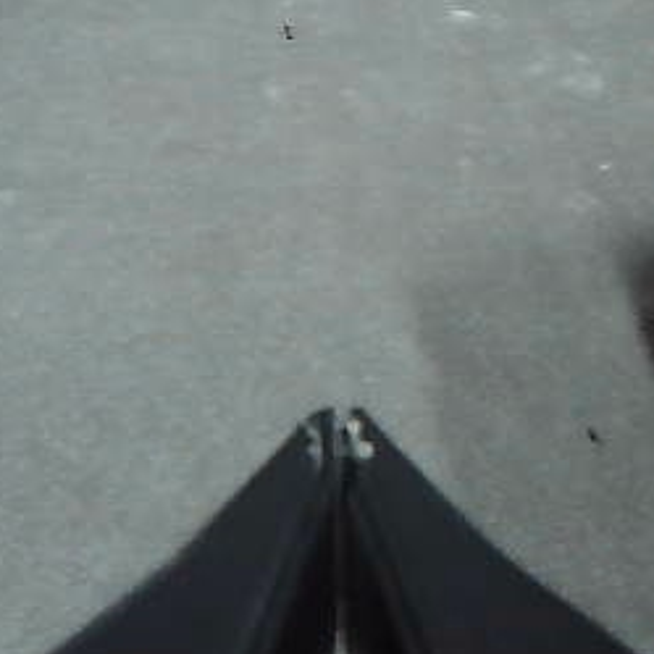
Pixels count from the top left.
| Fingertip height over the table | 0.119 meters |
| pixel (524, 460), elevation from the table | 0.000 meters |
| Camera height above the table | 0.214 meters |
